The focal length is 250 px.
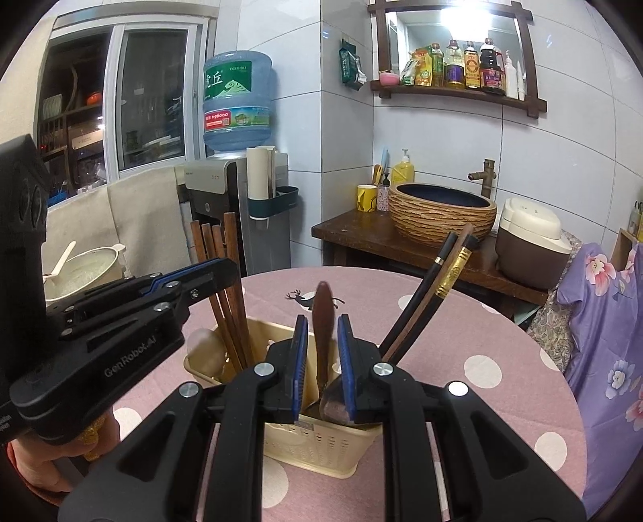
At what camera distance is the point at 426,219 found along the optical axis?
64.3cm

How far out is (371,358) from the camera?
0.301 feet

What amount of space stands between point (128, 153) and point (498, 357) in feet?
4.109

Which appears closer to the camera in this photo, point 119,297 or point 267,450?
point 119,297

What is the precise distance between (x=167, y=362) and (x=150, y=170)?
801 millimetres

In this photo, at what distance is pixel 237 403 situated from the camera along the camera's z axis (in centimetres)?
6.2

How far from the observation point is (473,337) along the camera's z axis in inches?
14.18

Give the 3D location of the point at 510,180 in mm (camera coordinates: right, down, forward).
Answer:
(766, -320, 753)

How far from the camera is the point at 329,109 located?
0.758m

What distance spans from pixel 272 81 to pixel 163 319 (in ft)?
3.340

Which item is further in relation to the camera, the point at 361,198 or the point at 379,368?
the point at 361,198

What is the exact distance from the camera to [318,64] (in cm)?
65.1

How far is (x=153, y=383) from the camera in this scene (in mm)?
271

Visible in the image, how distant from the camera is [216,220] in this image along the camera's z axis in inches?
34.22

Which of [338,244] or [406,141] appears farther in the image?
[406,141]

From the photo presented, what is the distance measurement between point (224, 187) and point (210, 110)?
0.308m

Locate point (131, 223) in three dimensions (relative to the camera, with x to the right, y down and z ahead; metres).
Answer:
(-0.736, -0.138, 0.736)

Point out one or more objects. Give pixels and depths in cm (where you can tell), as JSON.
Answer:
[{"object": "water dispenser", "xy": [237, 189]}, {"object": "cream plastic utensil holder", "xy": [318, 446], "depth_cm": 14.1}, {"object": "gold band", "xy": [440, 291]}, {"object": "brown wooden spoon", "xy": [324, 321], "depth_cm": 12.3}, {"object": "rice cooker", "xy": [531, 249], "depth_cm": 43.1}, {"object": "purple floral cloth", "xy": [603, 341]}]
